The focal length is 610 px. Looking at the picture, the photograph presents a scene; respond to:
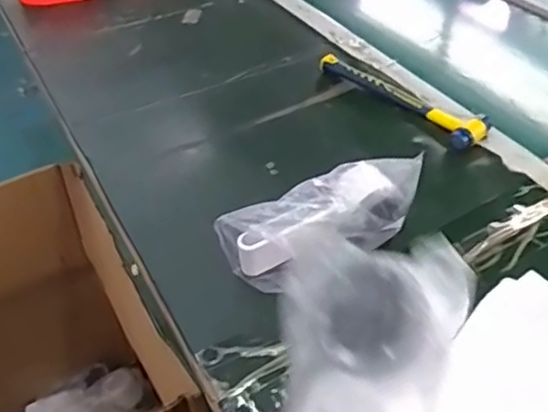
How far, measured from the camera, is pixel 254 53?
0.864 meters

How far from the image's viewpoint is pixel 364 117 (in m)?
0.749

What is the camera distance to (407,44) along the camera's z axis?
2536 mm

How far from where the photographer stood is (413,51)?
2595 millimetres

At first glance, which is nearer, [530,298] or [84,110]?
[530,298]

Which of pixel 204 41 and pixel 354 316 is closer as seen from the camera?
pixel 354 316

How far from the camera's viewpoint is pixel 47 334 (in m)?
1.122

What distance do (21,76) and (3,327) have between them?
1.294m

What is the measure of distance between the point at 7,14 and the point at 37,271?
436mm

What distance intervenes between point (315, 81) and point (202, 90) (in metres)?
0.153

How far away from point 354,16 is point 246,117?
1516 millimetres

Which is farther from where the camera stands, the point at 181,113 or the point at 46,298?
the point at 46,298

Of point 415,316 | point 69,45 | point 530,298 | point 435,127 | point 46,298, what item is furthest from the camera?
point 46,298

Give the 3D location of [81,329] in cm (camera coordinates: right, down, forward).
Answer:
(-34.8, 22.0, 112.5)

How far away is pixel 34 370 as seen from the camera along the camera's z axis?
111.8 cm

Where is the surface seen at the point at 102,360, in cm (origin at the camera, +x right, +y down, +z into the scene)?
(-31.2, 27.6, 113.1)

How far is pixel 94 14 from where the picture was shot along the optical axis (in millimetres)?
978

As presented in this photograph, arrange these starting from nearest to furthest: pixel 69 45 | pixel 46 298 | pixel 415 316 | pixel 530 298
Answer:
1. pixel 415 316
2. pixel 530 298
3. pixel 69 45
4. pixel 46 298

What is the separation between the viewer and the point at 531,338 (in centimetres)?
47.6

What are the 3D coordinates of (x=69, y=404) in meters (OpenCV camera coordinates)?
(-0.356, 0.340, 1.092)

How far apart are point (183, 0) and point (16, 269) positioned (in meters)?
0.499

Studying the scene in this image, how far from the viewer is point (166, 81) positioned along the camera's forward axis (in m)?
0.812

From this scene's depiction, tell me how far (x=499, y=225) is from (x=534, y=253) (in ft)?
0.144
